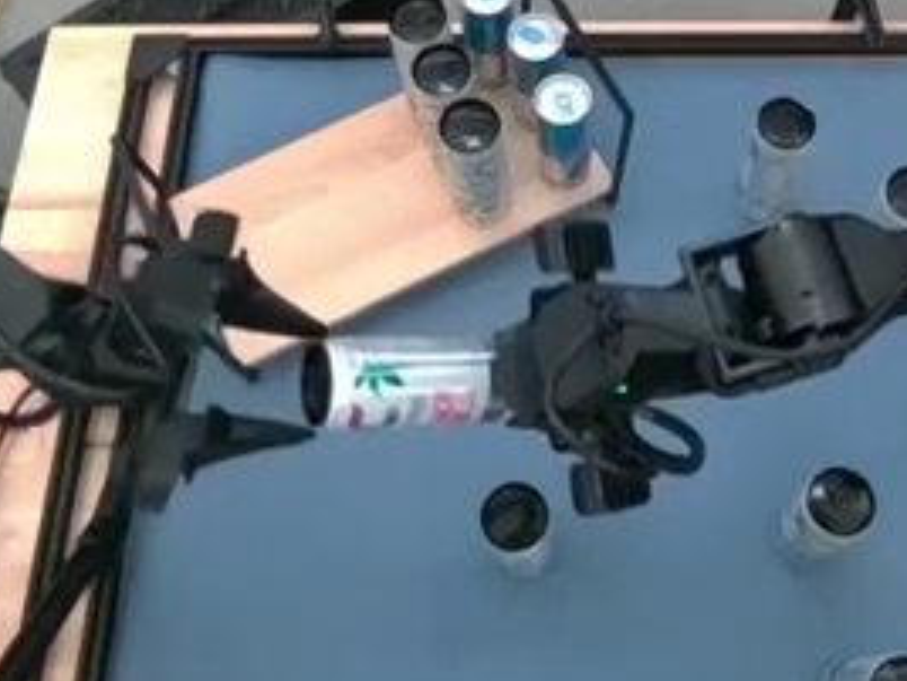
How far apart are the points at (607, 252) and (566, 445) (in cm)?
12.3
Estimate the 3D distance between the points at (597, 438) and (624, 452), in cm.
2.0
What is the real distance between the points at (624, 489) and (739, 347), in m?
0.157
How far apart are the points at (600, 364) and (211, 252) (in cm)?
27.3
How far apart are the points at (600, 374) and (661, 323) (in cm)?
4.0
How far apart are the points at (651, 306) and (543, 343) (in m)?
0.107
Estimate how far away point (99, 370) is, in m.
0.613
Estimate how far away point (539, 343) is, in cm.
61.0
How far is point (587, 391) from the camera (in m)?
0.536
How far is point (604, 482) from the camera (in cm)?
64.2
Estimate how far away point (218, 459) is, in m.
0.641
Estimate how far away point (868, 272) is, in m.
0.552
